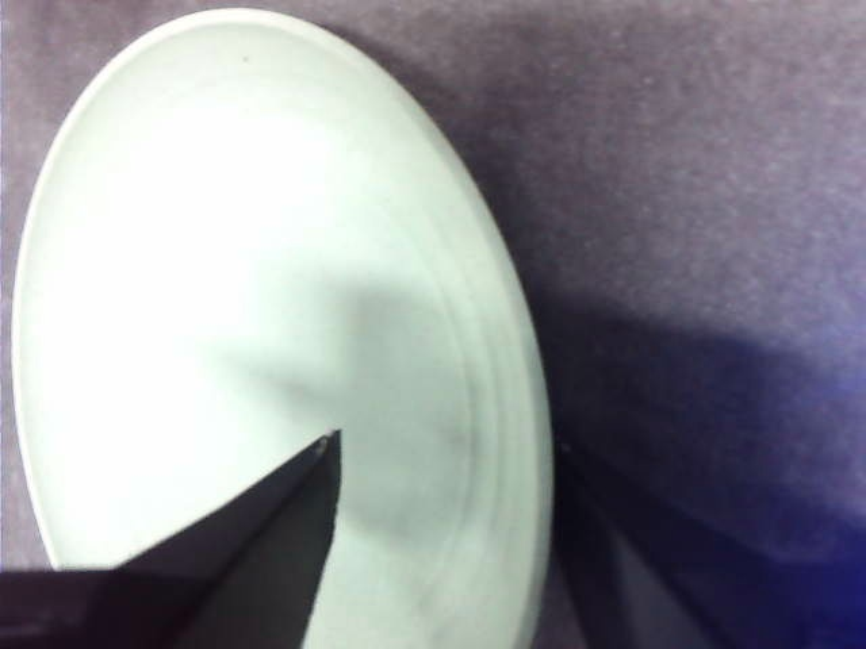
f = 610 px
(1) How far to the left or right of where the gripper is pointing is the cream plate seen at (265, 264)?
Solution: 5.0 cm to the left.
(2) Along the gripper's own up/down axis, how far is the cream plate from the gripper's pointing line?
Solution: 2.7 cm up.
(3) Report the distance the cream plate lies ahead of the fingertips along the gripper's heading.
Solution: 5.5 cm.
